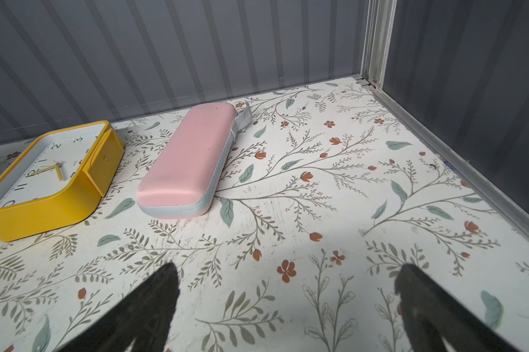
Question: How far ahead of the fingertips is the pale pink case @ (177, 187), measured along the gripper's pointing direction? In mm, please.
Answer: 121 mm

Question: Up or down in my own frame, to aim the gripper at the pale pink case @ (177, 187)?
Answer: down

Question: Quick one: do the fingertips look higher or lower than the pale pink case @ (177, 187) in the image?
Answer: lower

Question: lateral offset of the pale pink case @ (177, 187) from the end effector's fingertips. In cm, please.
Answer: 12 cm to the left

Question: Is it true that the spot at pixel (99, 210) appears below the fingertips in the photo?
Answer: no

